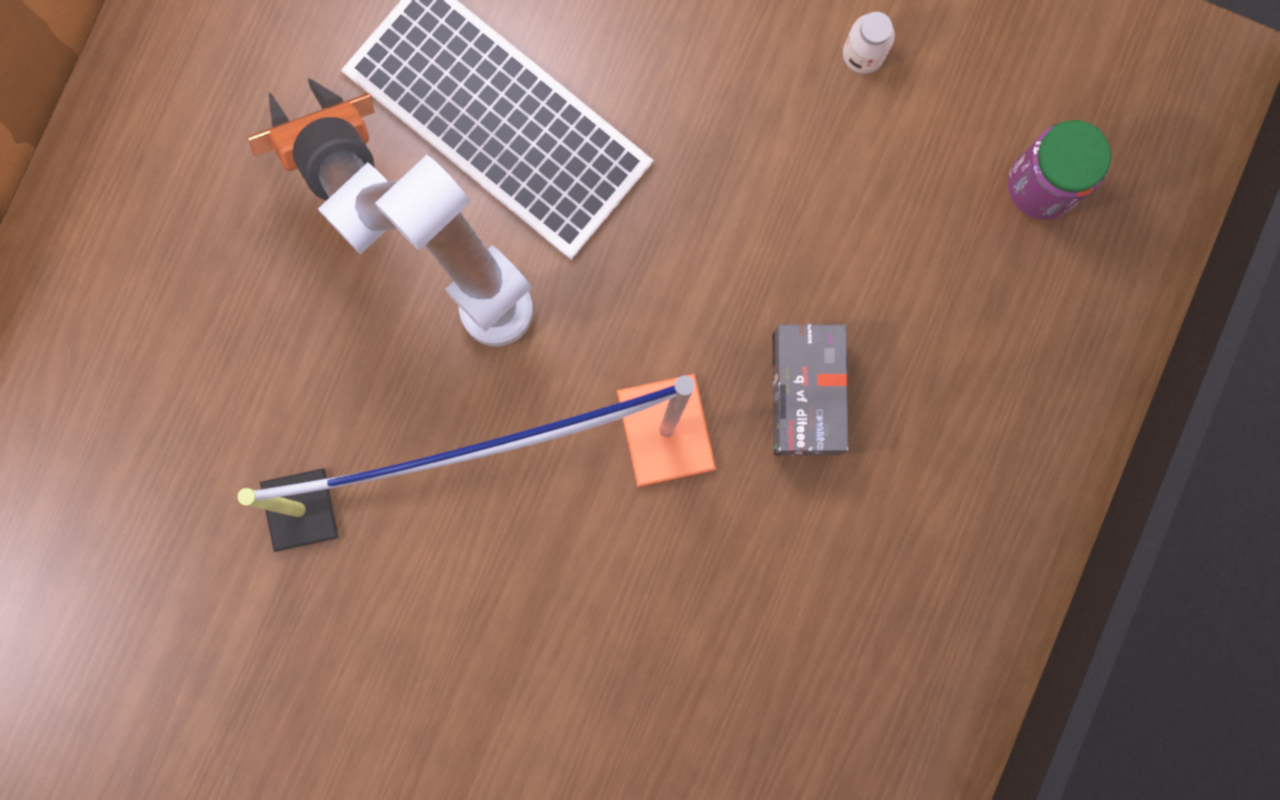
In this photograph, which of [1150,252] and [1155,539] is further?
[1150,252]

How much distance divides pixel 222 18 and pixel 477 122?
0.928 ft

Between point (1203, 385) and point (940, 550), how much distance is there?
0.311 metres

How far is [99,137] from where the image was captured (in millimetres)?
1967

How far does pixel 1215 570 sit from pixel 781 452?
1.117m

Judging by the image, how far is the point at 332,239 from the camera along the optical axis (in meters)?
1.962

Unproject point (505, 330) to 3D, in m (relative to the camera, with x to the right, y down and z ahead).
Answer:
(-0.132, -0.068, 1.921)

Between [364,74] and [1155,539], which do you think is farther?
[364,74]

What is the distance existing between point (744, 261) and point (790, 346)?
0.125 meters

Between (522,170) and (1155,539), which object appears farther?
(522,170)

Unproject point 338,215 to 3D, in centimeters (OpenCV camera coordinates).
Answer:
(-26.1, -16.0, 168.7)

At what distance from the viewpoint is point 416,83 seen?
1.961 metres

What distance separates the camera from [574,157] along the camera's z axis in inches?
77.05

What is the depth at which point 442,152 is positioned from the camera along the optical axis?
1959 mm

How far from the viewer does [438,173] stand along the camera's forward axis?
162.2cm

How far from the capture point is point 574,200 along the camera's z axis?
195.6 cm

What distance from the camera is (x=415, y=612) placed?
1.928 metres
